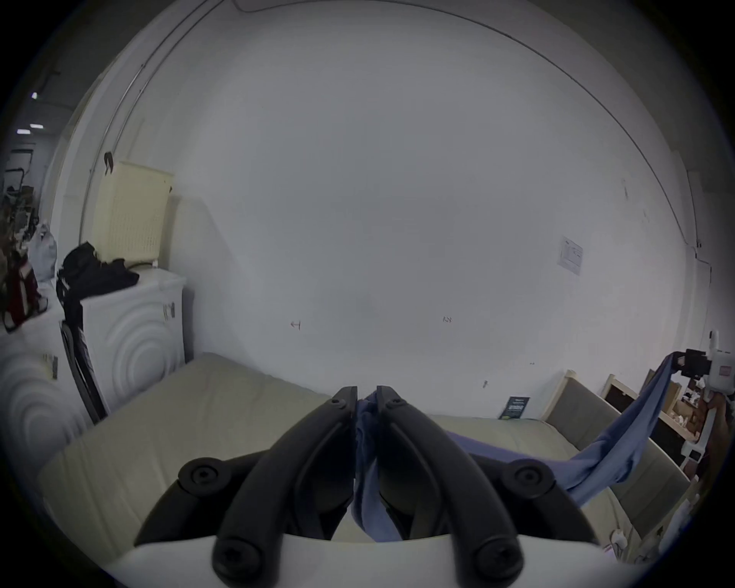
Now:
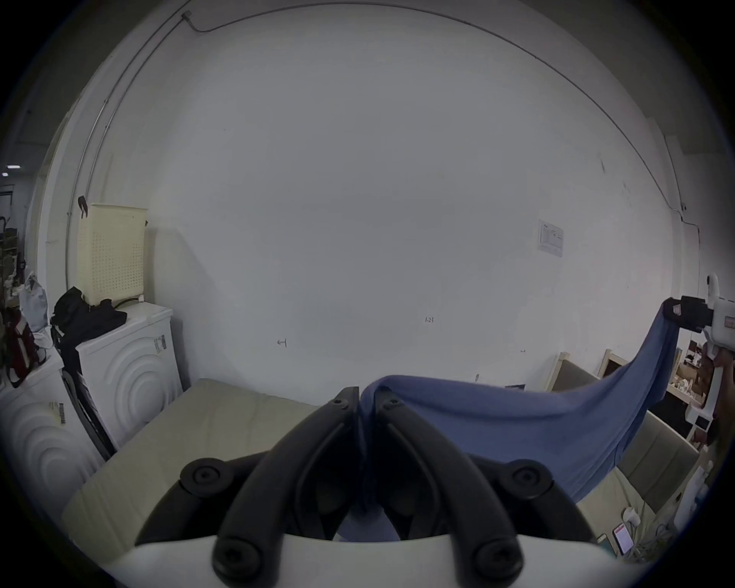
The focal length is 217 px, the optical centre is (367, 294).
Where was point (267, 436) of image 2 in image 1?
[269, 418]
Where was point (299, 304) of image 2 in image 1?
[318, 288]
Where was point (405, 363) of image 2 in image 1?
[417, 361]
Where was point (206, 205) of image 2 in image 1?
[235, 179]
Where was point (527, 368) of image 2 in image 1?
[533, 381]
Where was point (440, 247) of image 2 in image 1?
[466, 248]
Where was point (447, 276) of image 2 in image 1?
[469, 279]
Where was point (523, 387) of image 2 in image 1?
[527, 400]
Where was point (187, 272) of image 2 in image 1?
[205, 243]
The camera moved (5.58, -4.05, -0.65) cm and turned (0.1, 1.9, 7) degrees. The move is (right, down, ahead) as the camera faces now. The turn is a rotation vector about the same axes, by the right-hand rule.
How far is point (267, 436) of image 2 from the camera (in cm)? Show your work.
Match in image 1: (269, 418)
Lens distortion: too large to triangulate
Estimated depth ≈ 65.0 cm
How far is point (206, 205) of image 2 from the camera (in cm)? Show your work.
Match in image 1: (235, 179)
Lens distortion: too large to triangulate
Estimated depth ≈ 82.0 cm
